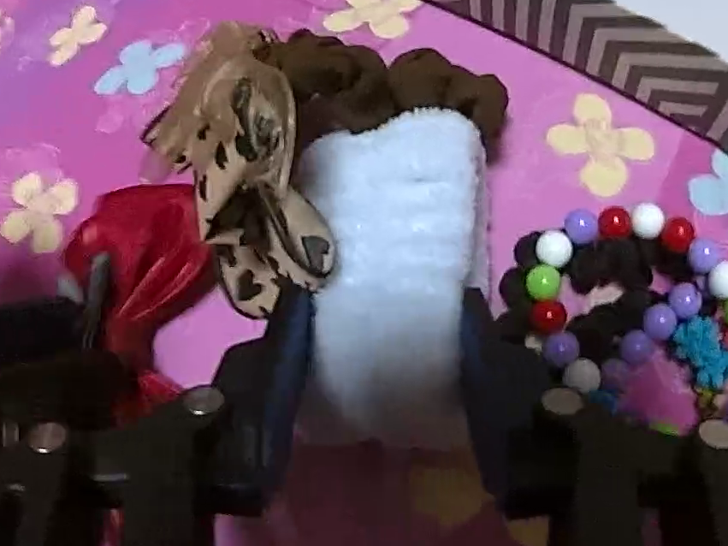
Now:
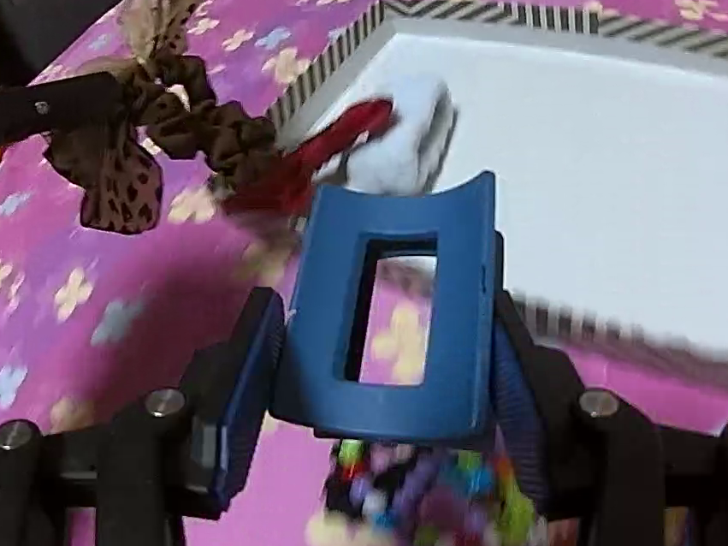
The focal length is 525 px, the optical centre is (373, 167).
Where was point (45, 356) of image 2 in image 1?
[22, 112]
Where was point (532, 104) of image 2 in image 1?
out of view
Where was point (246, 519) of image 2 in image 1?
hidden
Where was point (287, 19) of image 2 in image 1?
out of view
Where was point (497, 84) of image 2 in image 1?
out of view
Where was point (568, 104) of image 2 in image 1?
out of view
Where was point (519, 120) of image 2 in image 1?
out of view
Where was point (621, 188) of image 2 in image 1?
out of view
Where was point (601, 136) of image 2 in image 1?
out of view
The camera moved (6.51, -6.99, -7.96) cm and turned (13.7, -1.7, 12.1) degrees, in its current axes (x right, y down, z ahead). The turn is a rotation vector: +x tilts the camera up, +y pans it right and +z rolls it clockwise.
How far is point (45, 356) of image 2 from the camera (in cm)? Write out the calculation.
Same point in image 1: (22, 112)
Lens distortion: too large to triangulate
Depth by eye ~ 29.2 cm
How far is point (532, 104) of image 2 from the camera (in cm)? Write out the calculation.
Same point in image 1: out of view, so can't triangulate
Depth by eye ~ 33.3 cm
